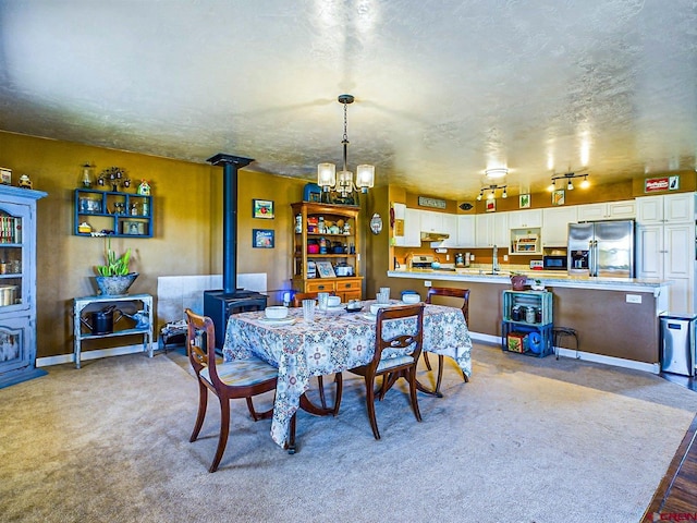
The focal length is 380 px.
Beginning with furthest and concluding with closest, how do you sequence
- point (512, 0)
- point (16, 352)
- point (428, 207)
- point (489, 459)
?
1. point (428, 207)
2. point (16, 352)
3. point (489, 459)
4. point (512, 0)

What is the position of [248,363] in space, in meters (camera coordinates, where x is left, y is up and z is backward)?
(0.67, -0.69, -2.60)

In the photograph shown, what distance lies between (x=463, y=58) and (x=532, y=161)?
10.4 ft

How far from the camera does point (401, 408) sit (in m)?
3.10

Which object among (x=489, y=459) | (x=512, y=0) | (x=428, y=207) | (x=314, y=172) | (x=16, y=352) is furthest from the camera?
(x=428, y=207)

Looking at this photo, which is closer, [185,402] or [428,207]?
[185,402]

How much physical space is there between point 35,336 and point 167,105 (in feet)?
9.15

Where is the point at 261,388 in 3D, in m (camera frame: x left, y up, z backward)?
(0.52, -0.76, -2.31)

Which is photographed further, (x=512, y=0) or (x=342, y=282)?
(x=342, y=282)

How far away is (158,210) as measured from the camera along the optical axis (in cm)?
502

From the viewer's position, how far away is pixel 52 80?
9.29 ft

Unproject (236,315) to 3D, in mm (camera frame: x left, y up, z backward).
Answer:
(853, -412, -2939)

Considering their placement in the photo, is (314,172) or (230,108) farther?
(314,172)

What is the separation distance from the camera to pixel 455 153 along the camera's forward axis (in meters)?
4.81

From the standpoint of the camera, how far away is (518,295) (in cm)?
507

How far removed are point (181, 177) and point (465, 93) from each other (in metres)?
3.86

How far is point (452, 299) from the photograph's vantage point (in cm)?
607

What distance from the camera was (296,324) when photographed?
260 centimetres

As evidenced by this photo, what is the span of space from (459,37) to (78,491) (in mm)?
3267

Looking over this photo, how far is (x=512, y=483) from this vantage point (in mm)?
2072

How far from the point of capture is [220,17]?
6.89 feet

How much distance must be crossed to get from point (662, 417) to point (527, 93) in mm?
2702

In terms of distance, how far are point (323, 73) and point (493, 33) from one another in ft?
3.72
